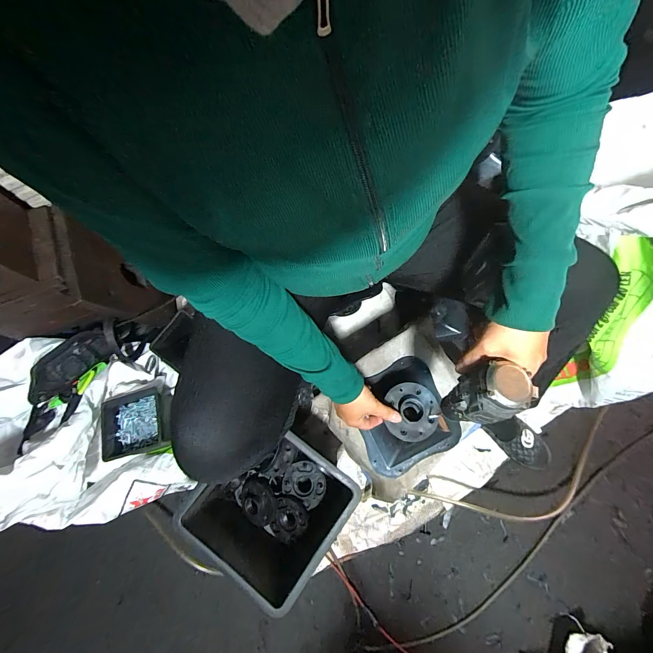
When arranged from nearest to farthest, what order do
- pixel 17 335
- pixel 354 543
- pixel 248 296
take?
1. pixel 248 296
2. pixel 17 335
3. pixel 354 543

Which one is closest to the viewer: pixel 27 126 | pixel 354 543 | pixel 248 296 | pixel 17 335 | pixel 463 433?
pixel 27 126

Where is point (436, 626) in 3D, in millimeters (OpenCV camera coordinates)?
(254, 695, 736)

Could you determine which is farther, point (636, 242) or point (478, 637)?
point (478, 637)

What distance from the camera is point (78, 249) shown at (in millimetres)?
647

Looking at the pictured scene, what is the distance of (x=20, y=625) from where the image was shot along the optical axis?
72.4 centimetres

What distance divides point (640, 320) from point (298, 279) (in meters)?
0.567

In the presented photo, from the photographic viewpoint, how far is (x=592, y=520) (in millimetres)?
775

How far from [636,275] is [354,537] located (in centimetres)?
78.2

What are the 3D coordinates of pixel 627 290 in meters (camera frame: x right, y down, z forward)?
(0.473, -0.057, 0.499)

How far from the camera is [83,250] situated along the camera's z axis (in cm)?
65.7

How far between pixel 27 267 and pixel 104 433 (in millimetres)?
361

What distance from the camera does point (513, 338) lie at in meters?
0.339

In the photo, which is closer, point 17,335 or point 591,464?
point 17,335

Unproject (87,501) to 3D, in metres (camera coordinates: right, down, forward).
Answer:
(-0.527, 0.387, 0.700)

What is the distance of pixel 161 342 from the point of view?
0.791 meters

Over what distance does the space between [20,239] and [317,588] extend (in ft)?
3.289

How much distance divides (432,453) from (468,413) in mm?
254

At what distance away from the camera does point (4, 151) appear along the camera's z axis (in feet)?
0.595

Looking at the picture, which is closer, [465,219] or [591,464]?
[465,219]

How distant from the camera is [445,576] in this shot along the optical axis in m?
0.766

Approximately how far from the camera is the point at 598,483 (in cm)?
79.3

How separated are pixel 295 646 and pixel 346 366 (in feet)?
2.489
